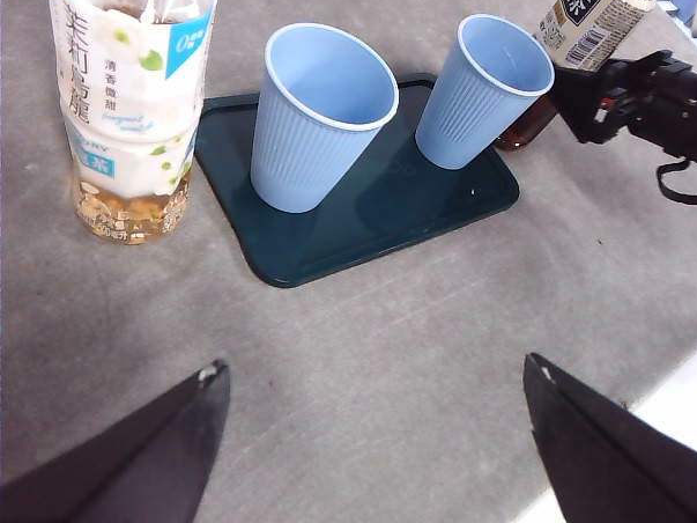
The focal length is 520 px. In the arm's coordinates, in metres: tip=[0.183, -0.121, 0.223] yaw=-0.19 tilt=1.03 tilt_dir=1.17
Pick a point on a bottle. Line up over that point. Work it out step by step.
Bottle: at (605, 1)
Where the gripper would land: (252, 520)
Gap right in the picture ≈ 0.191 m
Gap up in the picture ≈ 0.335 m
Picture right, in the arm's axes = (cos(yaw), sin(yaw)) = (cos(-0.19), sin(-0.19)) = (0.982, -0.189)
Picture up, in the arm's axes = (-sin(yaw), cos(yaw)) = (0.189, 0.982)
Move = gap right × picture right + gap up × picture up = 0.191 × (0.982, -0.189) + 0.335 × (0.189, 0.982) = (0.251, 0.293) m
New position = tip + move = (0.183, -0.121) + (0.251, 0.293) = (0.434, 0.172) m
Length of the move = √(0.251² + 0.293²) = 0.386 m
Lined up before the move (within 0.02 m)? 0.386 ≥ 0.02, so no
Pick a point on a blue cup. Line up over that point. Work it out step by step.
Blue cup: at (487, 107)
Where the gripper would land: (252, 520)
Gap right in the picture ≈ 0.124 m
Gap up in the picture ≈ 0.272 m
Picture right, in the arm's axes = (cos(yaw), sin(yaw)) = (cos(-0.19), sin(-0.19)) = (0.982, -0.189)
Picture up, in the arm's axes = (-sin(yaw), cos(yaw)) = (0.189, 0.982)
Move = gap right × picture right + gap up × picture up = 0.124 × (0.982, -0.189) + 0.272 × (0.189, 0.982) = (0.173, 0.244) m
New position = tip + move = (0.183, -0.121) + (0.173, 0.244) = (0.356, 0.123) m
Length of the move = √(0.173² + 0.244²) = 0.299 m
Lined up before the move (within 0.02 m)? 0.299 ≥ 0.02, so no
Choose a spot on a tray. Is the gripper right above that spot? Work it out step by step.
Tray: at (394, 201)
Where the gripper would land: (252, 520)
Gap right in the picture ≈ 0.079 m
Gap up in the picture ≈ 0.234 m
Picture right, in the arm's axes = (cos(yaw), sin(yaw)) = (cos(-0.19), sin(-0.19)) = (0.982, -0.189)
Picture up, in the arm's axes = (-sin(yaw), cos(yaw)) = (0.189, 0.982)
Move = gap right × picture right + gap up × picture up = 0.079 × (0.982, -0.189) + 0.234 × (0.189, 0.982) = (0.122, 0.215) m
New position = tip + move = (0.183, -0.121) + (0.122, 0.215) = (0.305, 0.094) m
Length of the move = √(0.122² + 0.215²) = 0.247 m
Lined up (within 0.02 m)? 0.247 ≥ 0.02, so no
